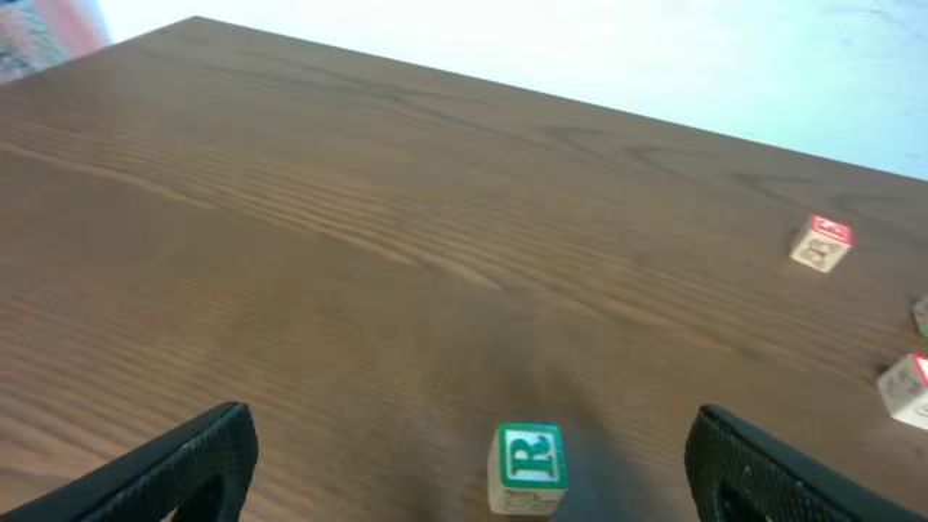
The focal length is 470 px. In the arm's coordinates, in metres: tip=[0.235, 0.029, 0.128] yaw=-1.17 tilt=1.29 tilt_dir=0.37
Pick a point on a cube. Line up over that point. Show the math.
Cube: at (904, 382)
Going straight down, the gripper lands: below the image
Gap right in the image ≈ 0.281 m
Gap up in the image ≈ 0.114 m
Image right, in the arm's axes = (cos(yaw), sin(yaw)) = (cos(-1.17), sin(-1.17)) = (0.390, -0.921)
Image up, in the arm's axes = (-sin(yaw), cos(yaw)) = (0.921, 0.390)
Move = gap right * image right + gap up * image up = 0.281 * (0.390, -0.921) + 0.114 * (0.921, 0.390) = (0.215, -0.214) m
Goal = tip + move = (0.235, 0.029) + (0.215, -0.214) = (0.450, -0.185) m
Length of the move = sqrt(0.215^2 + (-0.214)^2) = 0.303 m
Lined up before the move (within 0.02 m)? 0.303 >= 0.02, so no
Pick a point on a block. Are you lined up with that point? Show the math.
Block: at (822, 241)
Going straight down, the gripper lands: below the image
Gap right in the image ≈ 0.298 m
Gap up in the image ≈ 0.239 m
Image right, in the arm's axes = (cos(yaw), sin(yaw)) = (cos(-1.17), sin(-1.17)) = (0.390, -0.921)
Image up, in the arm's axes = (-sin(yaw), cos(yaw)) = (0.921, 0.390)
Move = gap right * image right + gap up * image up = 0.298 * (0.390, -0.921) + 0.239 * (0.921, 0.390) = (0.336, -0.181) m
Goal = tip + move = (0.235, 0.029) + (0.336, -0.181) = (0.571, -0.152) m
Length of the move = sqrt(0.336^2 + (-0.181)^2) = 0.382 m
Lined up (within 0.02 m)? 0.382 >= 0.02, so no
